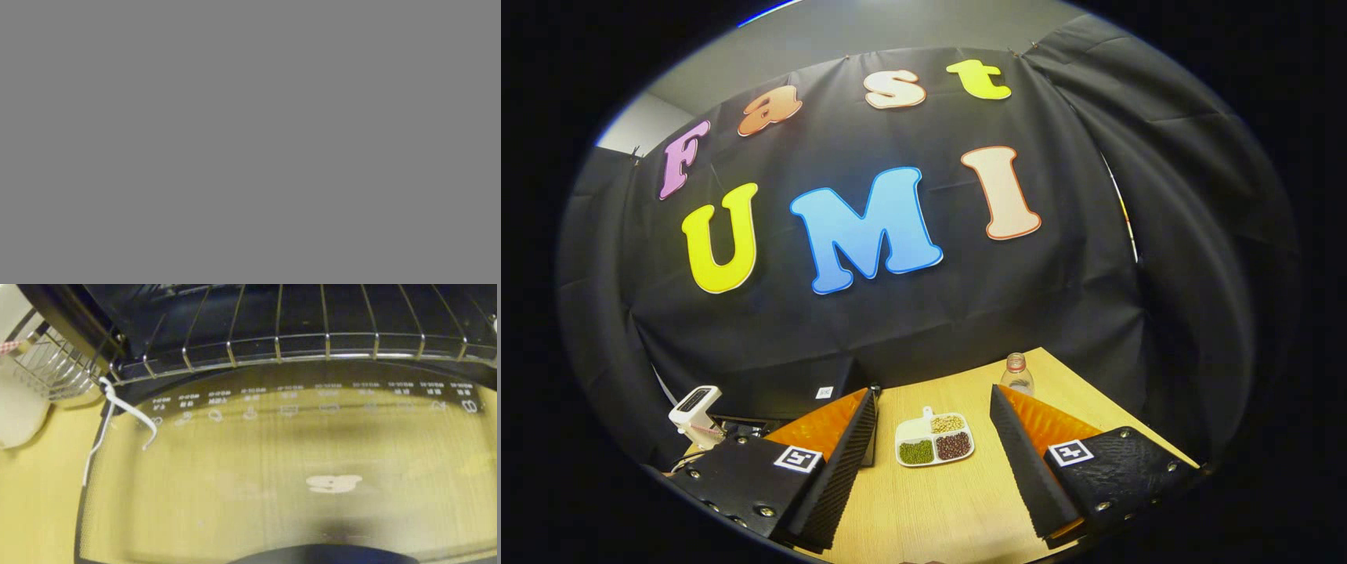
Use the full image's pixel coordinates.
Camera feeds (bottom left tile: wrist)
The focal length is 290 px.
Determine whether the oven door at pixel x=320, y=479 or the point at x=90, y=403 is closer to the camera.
Should be the oven door at pixel x=320, y=479.
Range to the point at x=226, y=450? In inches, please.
The point at x=226, y=450 sits about 7.3 inches away.
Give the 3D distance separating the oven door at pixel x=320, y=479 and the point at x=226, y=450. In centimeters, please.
The distance is about 6.4 centimeters.
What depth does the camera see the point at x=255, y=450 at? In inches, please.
That's 7.1 inches.
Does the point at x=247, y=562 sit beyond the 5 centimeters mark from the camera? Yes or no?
Yes.
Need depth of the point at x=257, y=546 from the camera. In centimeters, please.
Estimated at 15.2 centimeters.
